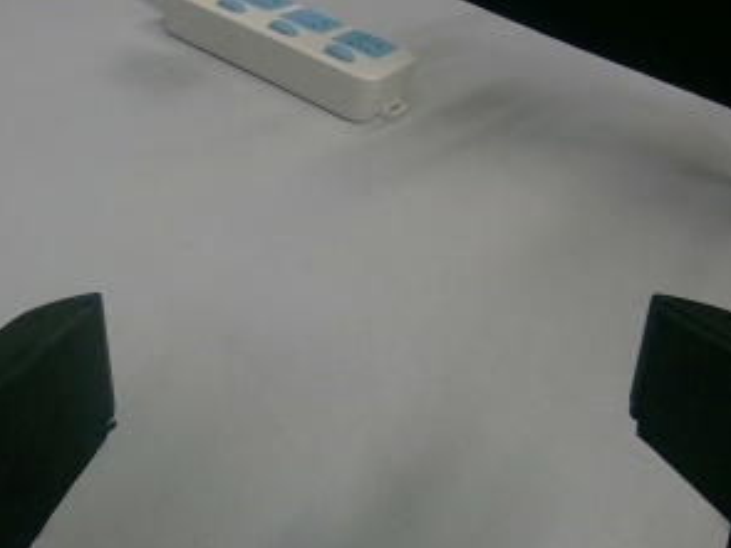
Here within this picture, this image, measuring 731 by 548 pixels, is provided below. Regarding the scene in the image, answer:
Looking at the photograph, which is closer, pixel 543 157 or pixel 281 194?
pixel 281 194

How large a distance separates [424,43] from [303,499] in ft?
1.297

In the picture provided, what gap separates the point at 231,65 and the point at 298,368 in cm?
23.5

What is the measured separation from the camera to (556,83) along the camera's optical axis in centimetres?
44.8

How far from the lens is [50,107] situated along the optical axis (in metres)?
0.262

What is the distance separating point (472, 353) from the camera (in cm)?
21.2

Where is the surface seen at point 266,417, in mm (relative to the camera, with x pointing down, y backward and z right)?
(46, -169, -32)

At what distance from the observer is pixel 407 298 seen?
8.84 inches

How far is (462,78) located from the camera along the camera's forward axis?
1.355 ft

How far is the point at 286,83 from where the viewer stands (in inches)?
12.95

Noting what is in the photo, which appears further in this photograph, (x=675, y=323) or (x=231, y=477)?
(x=231, y=477)

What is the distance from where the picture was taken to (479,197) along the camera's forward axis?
11.63 inches

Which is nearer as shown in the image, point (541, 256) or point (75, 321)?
point (75, 321)

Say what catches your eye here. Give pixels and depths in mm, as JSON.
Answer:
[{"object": "strip", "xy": [293, 40], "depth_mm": 321}]

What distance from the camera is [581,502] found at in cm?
17.7

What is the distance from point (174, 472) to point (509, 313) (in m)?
0.148

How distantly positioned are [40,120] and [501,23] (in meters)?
0.441

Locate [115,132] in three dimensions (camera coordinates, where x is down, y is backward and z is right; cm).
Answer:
(-7.1, -26.0, -12.6)
